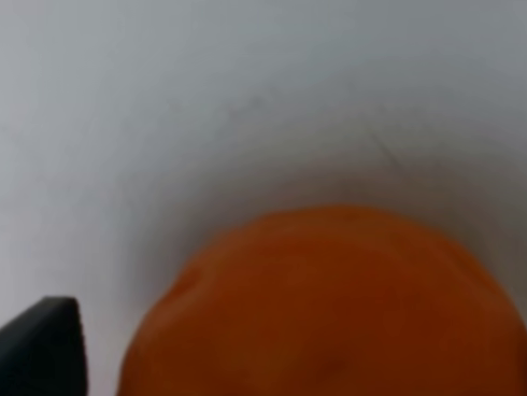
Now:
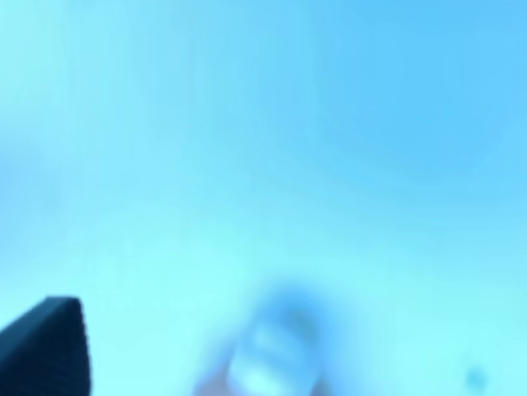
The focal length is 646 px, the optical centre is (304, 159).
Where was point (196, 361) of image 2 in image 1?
out of view
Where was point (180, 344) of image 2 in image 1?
out of view
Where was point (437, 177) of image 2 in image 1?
out of view
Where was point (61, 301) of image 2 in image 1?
on the gripper
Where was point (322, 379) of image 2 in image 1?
out of view
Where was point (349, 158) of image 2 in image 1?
out of view
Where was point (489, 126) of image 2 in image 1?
out of view
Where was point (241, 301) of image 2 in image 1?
out of view
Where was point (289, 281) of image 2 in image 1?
out of view
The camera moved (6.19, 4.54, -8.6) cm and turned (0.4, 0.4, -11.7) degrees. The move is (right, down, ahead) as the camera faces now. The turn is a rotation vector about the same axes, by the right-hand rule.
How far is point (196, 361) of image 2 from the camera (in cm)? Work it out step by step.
Match in image 1: out of view, so can't triangulate
Depth by eye ≈ 23.8 cm
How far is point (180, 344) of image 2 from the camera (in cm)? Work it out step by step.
Match in image 1: out of view, so can't triangulate
Depth by eye ≈ 23.7 cm
